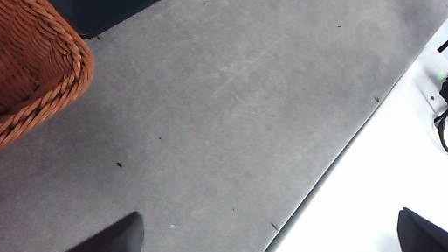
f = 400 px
How far to the side of the end effector does the basket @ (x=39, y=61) lie?
0.188 m to the left
Where along the depth axis is the basket, counting from the camera?
0.321 m
